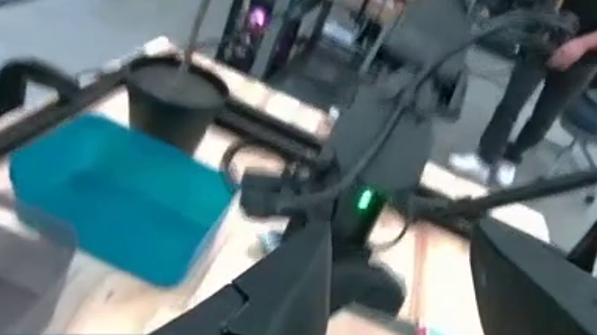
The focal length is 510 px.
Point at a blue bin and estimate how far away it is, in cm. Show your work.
Pixel: (142, 201)
Edge pixels: (85, 250), (143, 134)
Span in pixels = √((143 - 85)² + (250 - 134)²) = 130 px
Actual span ≈ 13.5 cm
Depth = focal length · actual span / span in pixels = 510 · 13.5 / 130 = 53.0 cm
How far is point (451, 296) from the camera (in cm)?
64.1
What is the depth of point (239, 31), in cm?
250.4
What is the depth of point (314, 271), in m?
0.083
